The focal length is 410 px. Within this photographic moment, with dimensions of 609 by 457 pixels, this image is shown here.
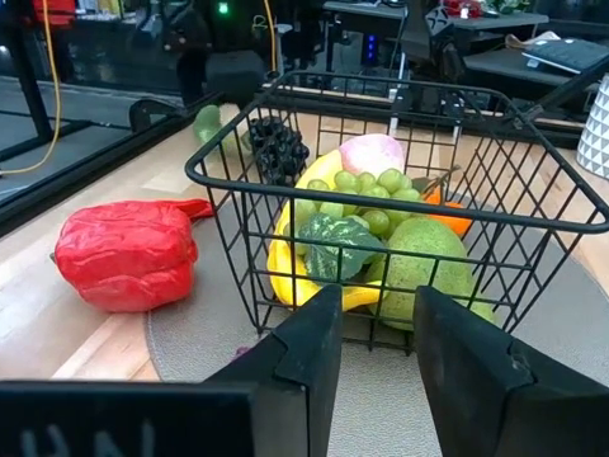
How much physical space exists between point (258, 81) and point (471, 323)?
0.476m

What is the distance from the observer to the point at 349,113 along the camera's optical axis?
2.350 ft

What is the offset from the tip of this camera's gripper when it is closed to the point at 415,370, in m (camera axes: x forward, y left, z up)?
(0.163, -0.055, -0.076)

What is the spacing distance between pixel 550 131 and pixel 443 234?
52.2 cm

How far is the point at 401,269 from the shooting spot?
0.844 feet

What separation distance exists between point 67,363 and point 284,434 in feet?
0.913

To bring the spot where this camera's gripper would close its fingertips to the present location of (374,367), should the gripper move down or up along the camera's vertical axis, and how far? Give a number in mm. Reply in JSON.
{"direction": "down", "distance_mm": 74}

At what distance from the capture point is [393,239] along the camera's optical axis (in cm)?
27.7

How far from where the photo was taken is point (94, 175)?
49.3 centimetres

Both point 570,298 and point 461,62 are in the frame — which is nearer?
point 570,298

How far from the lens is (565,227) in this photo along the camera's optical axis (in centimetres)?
18.5

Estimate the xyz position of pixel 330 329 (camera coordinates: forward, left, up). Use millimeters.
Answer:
(80, -5, -20)

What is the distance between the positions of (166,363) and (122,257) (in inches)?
3.04

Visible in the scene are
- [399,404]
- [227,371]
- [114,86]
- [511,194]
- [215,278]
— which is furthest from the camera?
[114,86]

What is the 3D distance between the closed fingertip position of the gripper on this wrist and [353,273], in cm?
14.8

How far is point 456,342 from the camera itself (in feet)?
0.235

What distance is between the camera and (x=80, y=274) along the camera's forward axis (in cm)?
28.8

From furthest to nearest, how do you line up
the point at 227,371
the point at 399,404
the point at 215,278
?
1. the point at 215,278
2. the point at 399,404
3. the point at 227,371

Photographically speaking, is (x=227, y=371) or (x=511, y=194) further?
(x=511, y=194)

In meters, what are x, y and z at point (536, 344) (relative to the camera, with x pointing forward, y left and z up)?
(0.284, -0.170, -0.085)

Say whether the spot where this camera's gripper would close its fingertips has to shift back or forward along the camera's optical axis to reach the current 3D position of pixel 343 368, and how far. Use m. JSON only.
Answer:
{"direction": "forward", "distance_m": 0.165}

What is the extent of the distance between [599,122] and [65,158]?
2.686 m

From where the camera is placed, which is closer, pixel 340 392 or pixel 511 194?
pixel 340 392

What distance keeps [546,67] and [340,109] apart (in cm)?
54.2

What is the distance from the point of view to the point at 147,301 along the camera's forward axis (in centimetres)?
29.7

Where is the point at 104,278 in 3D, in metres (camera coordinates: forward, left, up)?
(0.291, 0.135, -0.034)

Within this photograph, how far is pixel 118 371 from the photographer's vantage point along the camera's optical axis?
27.1 centimetres
